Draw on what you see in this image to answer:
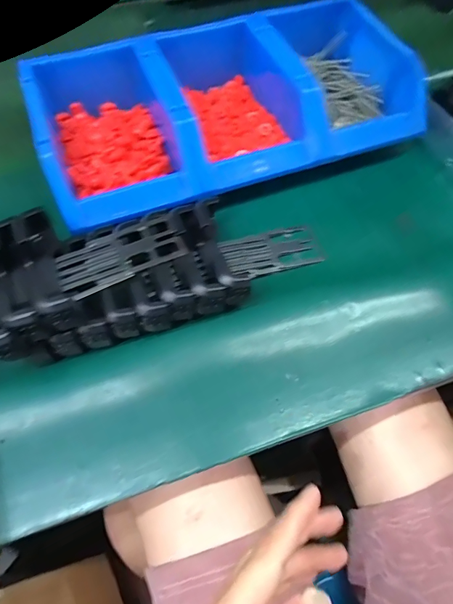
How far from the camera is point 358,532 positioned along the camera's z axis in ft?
1.402

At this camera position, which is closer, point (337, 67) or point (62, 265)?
point (62, 265)

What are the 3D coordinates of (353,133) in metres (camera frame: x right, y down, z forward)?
(0.122, -0.162, 0.391)

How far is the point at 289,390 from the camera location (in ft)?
1.063

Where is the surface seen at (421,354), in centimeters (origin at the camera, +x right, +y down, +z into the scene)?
(16.2, 4.4, 33.7)

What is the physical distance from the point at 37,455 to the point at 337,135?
37.5 cm

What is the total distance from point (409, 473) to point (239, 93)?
0.438 metres

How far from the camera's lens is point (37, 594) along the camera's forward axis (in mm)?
434

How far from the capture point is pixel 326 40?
0.471 m

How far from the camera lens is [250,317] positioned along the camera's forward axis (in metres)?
0.348

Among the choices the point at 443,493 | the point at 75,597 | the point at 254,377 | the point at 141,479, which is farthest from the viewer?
the point at 75,597

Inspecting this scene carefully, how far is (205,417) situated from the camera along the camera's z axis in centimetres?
31.6

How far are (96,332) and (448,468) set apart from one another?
335mm

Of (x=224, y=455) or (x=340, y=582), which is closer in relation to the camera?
(x=224, y=455)

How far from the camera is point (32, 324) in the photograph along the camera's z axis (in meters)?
0.277

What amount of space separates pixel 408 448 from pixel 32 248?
37.4cm

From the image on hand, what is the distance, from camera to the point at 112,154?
398 millimetres

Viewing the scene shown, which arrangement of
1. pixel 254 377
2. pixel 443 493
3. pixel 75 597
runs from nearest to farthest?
pixel 254 377 → pixel 443 493 → pixel 75 597

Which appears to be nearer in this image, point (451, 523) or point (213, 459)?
point (213, 459)

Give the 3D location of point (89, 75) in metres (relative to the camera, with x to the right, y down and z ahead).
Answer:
(-0.139, -0.231, 0.414)

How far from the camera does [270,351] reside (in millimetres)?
336

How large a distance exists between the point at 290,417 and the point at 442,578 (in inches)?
8.25

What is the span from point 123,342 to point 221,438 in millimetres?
109
